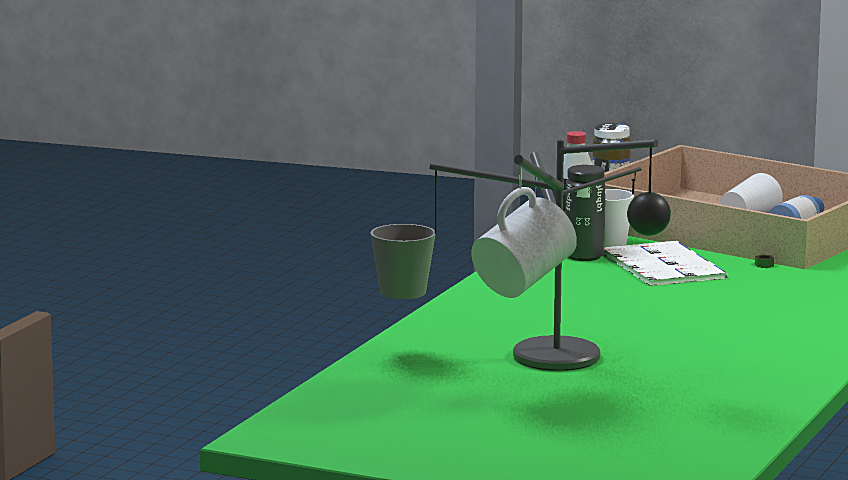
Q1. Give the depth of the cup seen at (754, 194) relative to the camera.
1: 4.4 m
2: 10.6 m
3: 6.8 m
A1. 1

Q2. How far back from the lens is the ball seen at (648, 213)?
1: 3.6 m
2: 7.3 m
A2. 1

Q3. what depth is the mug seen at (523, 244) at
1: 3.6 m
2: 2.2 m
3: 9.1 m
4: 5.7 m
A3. 1

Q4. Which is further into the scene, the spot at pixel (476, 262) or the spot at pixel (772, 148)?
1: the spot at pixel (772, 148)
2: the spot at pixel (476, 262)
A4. 1

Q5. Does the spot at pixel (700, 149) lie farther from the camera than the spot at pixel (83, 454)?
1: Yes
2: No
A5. 2

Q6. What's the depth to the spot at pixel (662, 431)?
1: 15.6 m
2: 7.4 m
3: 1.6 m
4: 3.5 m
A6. 4

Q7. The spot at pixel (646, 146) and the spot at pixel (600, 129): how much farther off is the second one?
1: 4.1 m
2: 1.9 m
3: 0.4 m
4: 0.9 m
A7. 4

